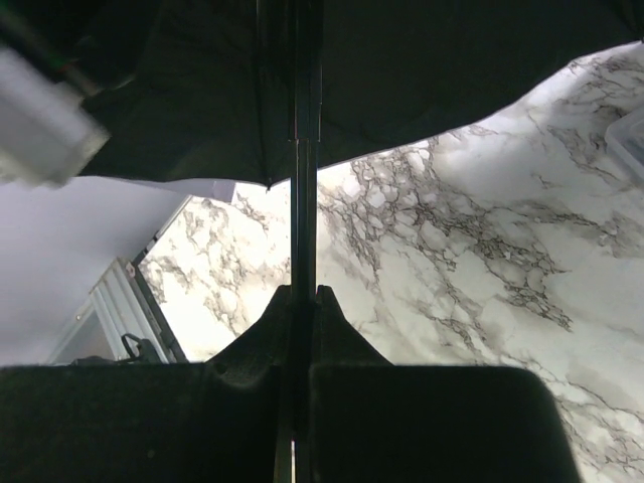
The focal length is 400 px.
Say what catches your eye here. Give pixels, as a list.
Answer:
- clear plastic box [629, 141]

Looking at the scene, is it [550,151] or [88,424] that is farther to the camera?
[550,151]

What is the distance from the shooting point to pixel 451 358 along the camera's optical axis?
41.0cm

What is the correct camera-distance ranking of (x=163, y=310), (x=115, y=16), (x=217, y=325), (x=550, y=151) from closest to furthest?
(x=115, y=16), (x=550, y=151), (x=217, y=325), (x=163, y=310)

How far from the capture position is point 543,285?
0.389m

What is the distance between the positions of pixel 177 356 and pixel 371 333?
32.2 cm

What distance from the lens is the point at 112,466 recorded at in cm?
2.9

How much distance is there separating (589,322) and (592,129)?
0.202m

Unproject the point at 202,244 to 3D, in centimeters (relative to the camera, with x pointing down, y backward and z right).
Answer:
(0.1, -64.5, -19.9)

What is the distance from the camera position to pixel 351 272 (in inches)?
19.58

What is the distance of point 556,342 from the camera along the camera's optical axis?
1.211 feet

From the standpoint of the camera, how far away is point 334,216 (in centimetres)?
53.5

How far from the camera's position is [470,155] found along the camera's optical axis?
467 millimetres

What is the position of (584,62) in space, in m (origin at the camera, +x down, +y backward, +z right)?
(-0.201, -0.434, 0.288)

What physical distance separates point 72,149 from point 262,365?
3.81 inches

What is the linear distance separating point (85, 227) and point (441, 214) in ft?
1.939

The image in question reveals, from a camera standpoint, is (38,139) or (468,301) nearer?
(38,139)

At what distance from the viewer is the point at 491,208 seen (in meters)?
0.436
